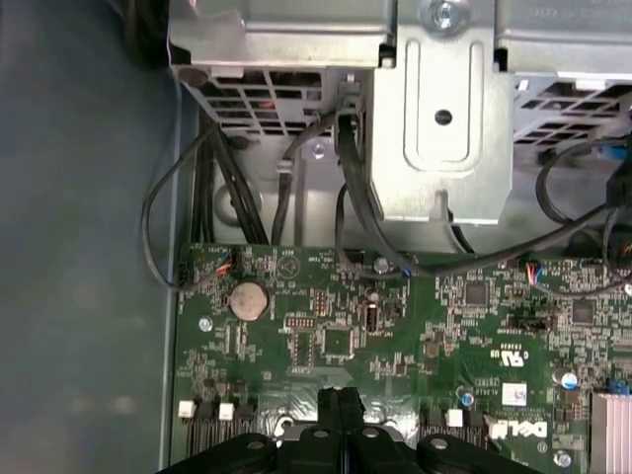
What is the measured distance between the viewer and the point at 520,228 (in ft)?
0.738

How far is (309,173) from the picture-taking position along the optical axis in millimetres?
229

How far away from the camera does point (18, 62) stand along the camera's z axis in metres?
0.104

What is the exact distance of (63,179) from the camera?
12.3 centimetres

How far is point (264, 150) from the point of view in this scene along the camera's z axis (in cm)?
23.4

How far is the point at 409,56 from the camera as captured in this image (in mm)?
134

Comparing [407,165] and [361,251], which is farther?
[361,251]

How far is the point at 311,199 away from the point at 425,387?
0.398 ft

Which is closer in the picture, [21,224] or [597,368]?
[21,224]

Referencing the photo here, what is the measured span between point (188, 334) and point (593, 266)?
224mm

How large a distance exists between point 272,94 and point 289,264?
0.089 meters

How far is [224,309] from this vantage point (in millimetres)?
214

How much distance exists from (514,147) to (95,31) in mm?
212

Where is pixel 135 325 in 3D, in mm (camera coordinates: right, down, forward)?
(-79, 38, 174)

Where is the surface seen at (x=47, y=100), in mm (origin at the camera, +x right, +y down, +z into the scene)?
(-79, -42, 115)

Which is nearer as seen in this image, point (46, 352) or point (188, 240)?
point (46, 352)

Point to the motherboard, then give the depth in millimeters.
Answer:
(336, 346), 212 millimeters

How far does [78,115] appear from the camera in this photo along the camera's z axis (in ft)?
0.425
